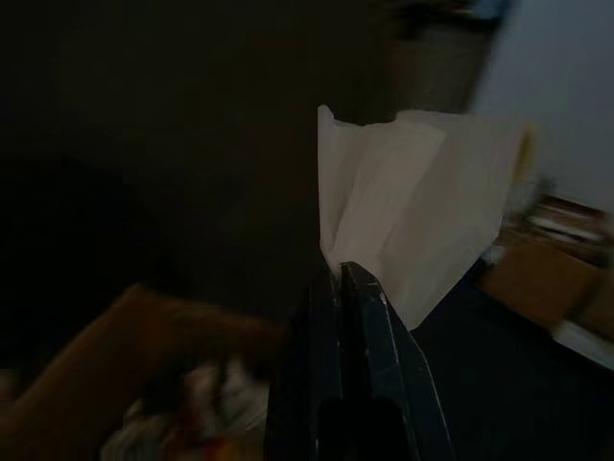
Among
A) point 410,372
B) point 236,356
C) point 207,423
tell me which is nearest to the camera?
point 410,372

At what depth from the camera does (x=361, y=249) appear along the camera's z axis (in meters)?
0.12

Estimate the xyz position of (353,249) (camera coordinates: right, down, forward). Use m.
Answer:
(0.013, 0.006, 0.120)

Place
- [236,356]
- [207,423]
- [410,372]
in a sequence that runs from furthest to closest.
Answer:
[236,356], [207,423], [410,372]

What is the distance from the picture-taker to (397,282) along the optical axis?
0.12 meters

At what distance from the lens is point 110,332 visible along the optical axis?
0.42 metres

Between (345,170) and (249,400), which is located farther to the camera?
(249,400)

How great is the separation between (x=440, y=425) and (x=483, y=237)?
83 mm

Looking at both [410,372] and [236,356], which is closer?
[410,372]

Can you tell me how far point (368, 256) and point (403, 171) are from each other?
0.03m

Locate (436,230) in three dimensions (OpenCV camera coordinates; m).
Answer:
(0.041, 0.000, 0.126)

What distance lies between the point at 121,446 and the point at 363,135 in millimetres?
436

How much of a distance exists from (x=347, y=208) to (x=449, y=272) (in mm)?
41

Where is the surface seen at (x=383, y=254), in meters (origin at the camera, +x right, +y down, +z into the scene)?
(0.023, 0.008, 0.122)

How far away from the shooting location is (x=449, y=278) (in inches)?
5.11

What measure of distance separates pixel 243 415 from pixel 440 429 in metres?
0.37

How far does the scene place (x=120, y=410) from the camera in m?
0.45

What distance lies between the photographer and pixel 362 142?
126 mm

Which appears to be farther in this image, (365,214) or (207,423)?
(207,423)

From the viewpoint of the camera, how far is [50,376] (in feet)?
1.15

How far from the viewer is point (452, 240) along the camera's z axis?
12.8cm

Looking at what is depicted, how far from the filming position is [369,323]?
77mm
